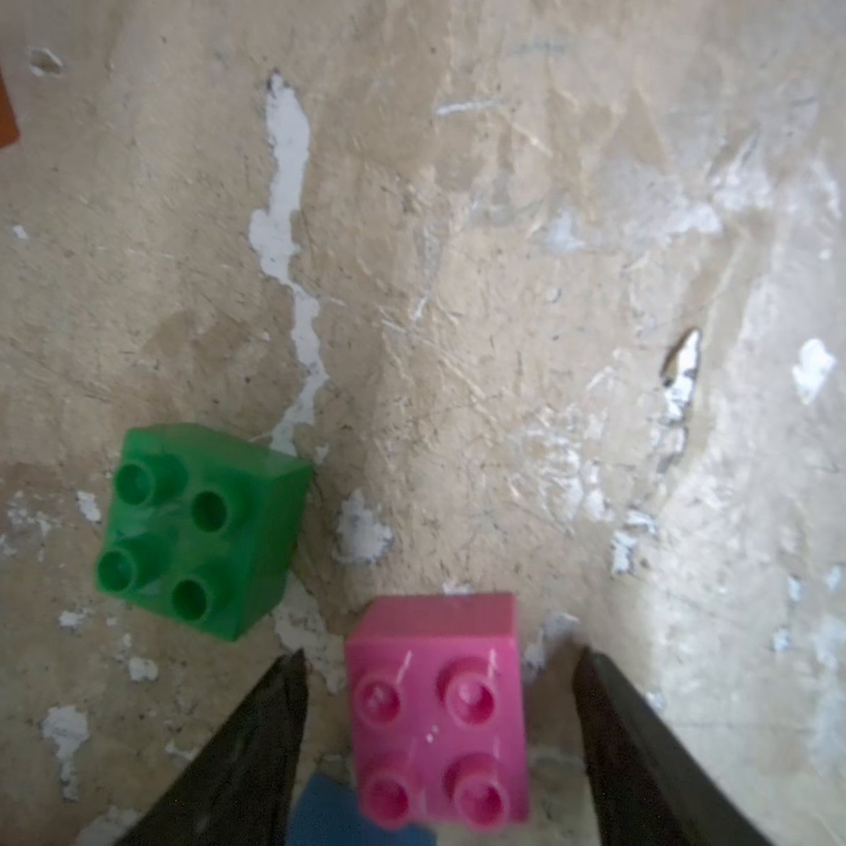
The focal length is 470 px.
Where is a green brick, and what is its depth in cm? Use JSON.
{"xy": [201, 527], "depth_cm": 8.8}
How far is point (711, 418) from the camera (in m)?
0.094
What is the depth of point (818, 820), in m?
0.094
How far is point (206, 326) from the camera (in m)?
0.110
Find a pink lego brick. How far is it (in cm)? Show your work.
Pixel: (439, 707)
Edges: (351, 719), (523, 707)
Apparent size = √((523 − 351)² + (719 − 707)²) = 172 px
Actual size ≈ 3.1 cm
Distance from the camera = focal length × actual size / apparent size = 470 × 3.1 / 172 = 8.5 cm
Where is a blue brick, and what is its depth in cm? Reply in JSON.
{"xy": [321, 809], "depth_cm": 10.1}
